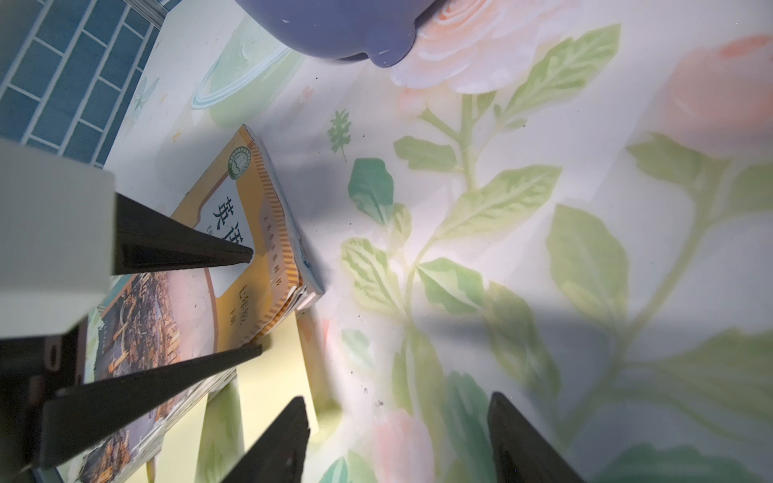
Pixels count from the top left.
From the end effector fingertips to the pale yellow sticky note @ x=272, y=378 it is 103 millimeters.
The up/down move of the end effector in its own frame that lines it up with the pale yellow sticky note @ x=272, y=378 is 52 millimeters down.
